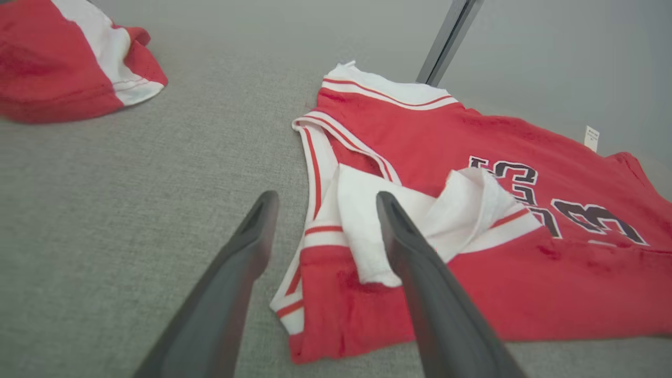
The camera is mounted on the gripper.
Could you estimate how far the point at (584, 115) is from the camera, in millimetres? about 730 mm
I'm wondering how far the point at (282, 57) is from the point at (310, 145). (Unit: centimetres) about 19.3 cm
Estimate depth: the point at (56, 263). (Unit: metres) about 0.114 m
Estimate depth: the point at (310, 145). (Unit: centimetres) about 19.6 cm
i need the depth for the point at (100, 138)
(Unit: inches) about 6.5 in
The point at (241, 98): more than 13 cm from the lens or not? yes
